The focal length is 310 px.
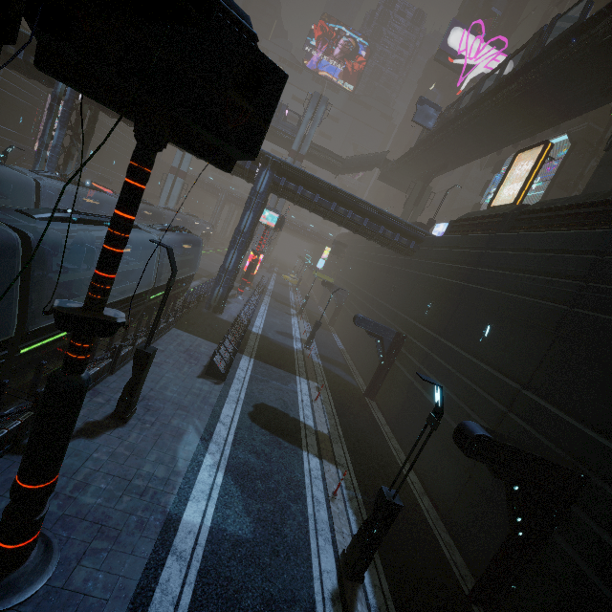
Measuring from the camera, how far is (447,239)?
19984mm

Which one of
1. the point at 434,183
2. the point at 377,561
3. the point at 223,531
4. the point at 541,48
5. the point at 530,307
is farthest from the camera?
the point at 434,183

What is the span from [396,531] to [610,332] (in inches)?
354

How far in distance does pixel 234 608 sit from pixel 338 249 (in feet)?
145

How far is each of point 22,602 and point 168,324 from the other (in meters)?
12.4

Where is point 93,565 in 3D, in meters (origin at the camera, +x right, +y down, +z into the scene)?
(-4.12, 5.03, 5.93)

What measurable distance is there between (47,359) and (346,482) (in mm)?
11163

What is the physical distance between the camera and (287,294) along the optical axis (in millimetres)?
47469

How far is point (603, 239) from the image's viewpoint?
10.1 meters

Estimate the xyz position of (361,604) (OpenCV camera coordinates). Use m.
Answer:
(1.36, 7.24, 7.41)

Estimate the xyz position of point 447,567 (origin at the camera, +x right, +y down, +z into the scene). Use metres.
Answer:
(4.47, 8.28, 9.69)

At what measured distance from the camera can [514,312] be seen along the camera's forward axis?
1238 centimetres

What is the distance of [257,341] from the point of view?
21641mm

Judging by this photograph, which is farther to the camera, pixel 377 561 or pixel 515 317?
pixel 515 317

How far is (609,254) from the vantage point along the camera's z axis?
9.97 m

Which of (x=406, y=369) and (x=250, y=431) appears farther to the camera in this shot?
(x=406, y=369)

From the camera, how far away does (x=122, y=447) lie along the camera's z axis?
28.7 ft

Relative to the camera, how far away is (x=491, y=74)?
2569 centimetres

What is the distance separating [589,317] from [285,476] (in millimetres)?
11009

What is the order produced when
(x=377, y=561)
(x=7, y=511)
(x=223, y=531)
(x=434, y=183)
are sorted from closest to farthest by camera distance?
(x=7, y=511) → (x=223, y=531) → (x=377, y=561) → (x=434, y=183)

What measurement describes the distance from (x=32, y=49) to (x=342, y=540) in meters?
30.9

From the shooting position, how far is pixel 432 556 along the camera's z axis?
389 inches

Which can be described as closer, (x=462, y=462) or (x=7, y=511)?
(x=7, y=511)
